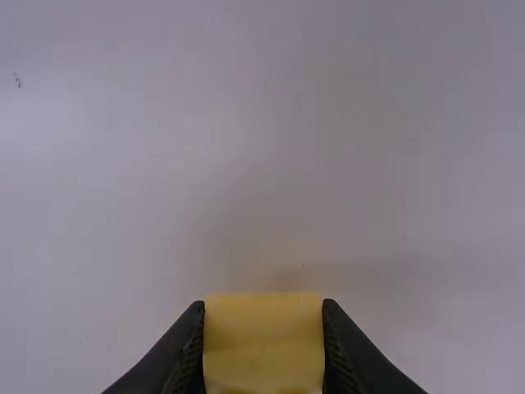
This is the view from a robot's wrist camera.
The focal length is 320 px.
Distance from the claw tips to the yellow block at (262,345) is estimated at 0.013 m.
